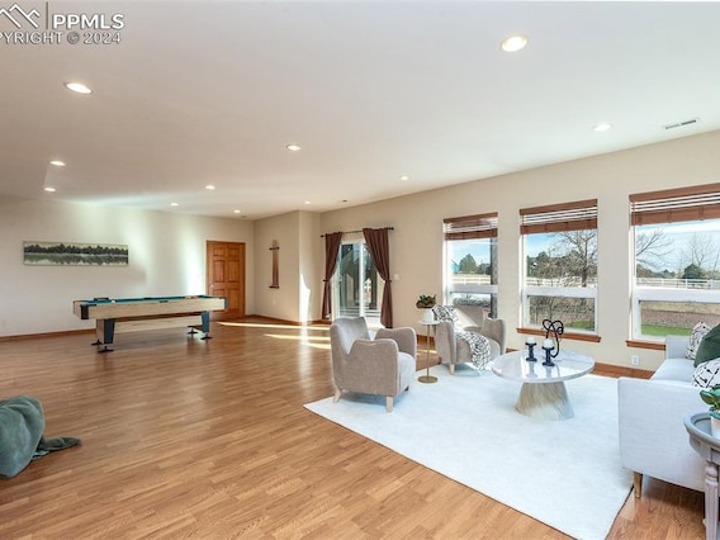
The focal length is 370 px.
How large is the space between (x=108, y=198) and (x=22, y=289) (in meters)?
2.34

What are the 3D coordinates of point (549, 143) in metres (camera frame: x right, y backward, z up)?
(2.17, -4.21, 1.44)

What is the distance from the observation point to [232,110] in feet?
10.9

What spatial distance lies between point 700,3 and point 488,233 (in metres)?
4.00

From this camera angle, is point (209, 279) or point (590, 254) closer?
point (590, 254)

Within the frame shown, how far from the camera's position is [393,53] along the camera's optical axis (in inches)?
95.7

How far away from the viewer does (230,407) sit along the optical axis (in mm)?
3620

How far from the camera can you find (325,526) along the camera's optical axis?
194 centimetres

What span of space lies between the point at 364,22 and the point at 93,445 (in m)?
3.50

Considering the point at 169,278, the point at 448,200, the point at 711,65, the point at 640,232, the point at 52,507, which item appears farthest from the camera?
the point at 169,278

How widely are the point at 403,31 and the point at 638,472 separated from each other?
9.40ft

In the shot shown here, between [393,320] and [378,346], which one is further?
[393,320]

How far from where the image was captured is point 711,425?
1578mm

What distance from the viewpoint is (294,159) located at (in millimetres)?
4763

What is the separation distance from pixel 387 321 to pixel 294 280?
9.04 ft

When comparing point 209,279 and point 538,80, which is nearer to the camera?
point 538,80

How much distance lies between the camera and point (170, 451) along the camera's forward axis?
2.78 m

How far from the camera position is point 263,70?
8.68ft

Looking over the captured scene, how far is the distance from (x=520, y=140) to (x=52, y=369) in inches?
257

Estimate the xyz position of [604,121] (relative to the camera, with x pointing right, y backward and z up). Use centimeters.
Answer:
(237, -356, 145)

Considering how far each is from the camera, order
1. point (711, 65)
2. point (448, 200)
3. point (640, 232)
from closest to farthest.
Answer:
1. point (711, 65)
2. point (640, 232)
3. point (448, 200)

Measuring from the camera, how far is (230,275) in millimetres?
10092

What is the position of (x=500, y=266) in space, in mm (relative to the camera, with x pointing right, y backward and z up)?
(2140, -5634, 48)
